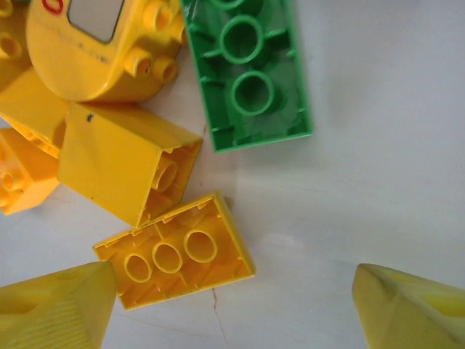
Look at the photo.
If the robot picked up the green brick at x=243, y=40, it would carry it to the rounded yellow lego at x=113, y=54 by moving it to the left in the frame.
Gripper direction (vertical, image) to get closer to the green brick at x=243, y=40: up.
